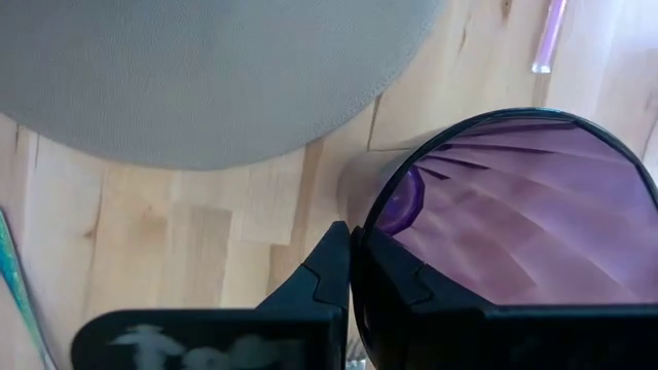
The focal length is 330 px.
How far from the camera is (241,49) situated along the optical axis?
0.222 m

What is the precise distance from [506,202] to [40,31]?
0.921 feet

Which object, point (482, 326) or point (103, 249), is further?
point (103, 249)

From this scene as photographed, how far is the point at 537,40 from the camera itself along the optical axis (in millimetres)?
247

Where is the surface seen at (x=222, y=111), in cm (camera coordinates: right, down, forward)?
(-7.0, -4.8, 22.5)

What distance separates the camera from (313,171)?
0.784ft

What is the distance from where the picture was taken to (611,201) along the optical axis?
11.9cm

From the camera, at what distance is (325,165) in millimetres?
240

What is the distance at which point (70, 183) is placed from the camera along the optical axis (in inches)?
8.67

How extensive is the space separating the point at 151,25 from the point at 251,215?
14.0 centimetres

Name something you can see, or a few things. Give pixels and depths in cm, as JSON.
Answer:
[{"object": "cup", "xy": [514, 216], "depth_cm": 13.6}]

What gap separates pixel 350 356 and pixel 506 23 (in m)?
0.277

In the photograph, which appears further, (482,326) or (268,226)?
(268,226)

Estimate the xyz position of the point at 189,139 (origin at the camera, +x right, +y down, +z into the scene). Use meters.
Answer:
(-0.092, -0.029, 0.224)

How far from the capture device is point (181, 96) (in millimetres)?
220

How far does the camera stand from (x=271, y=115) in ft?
0.751

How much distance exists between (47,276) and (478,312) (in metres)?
0.284

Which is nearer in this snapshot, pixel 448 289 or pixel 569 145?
pixel 448 289
